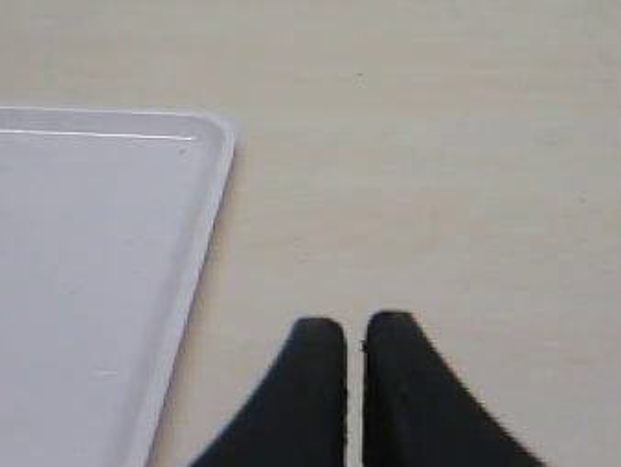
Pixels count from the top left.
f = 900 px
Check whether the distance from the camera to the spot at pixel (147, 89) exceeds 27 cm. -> yes
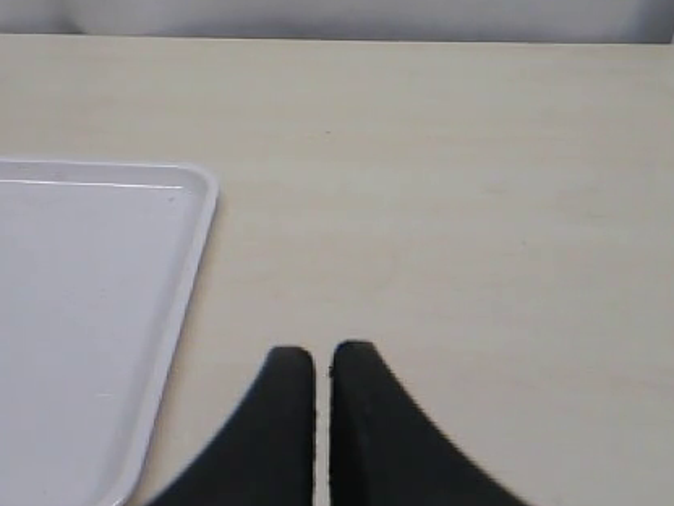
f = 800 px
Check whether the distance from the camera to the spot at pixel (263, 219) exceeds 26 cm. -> yes
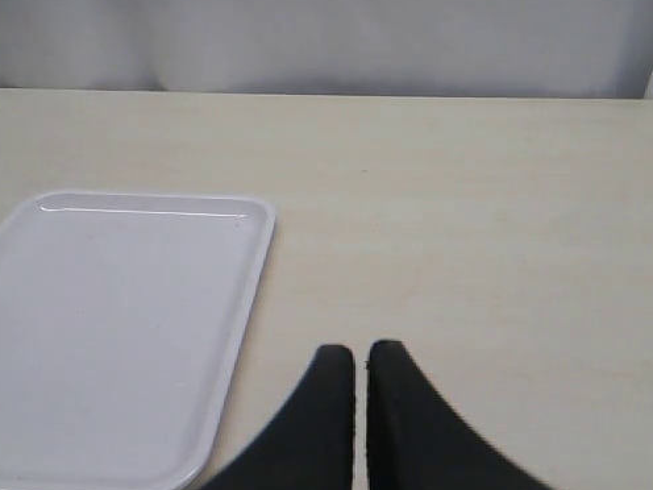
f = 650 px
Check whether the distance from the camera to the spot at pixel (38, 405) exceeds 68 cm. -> no
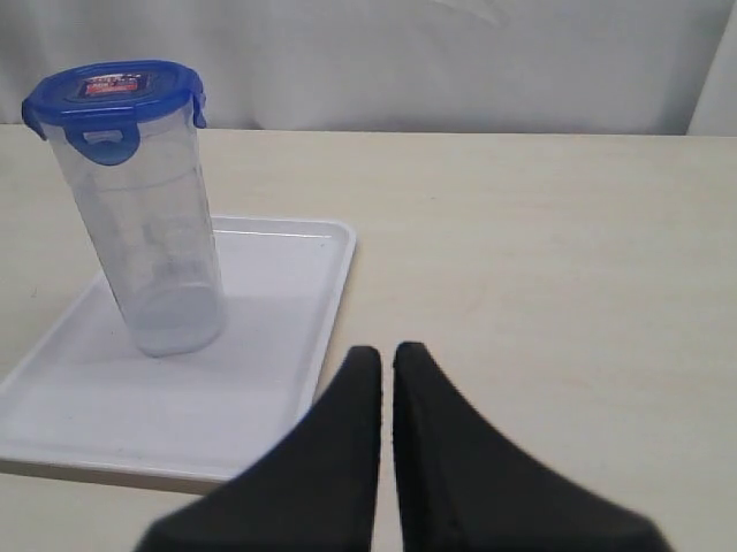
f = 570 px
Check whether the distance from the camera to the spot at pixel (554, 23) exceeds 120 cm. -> no
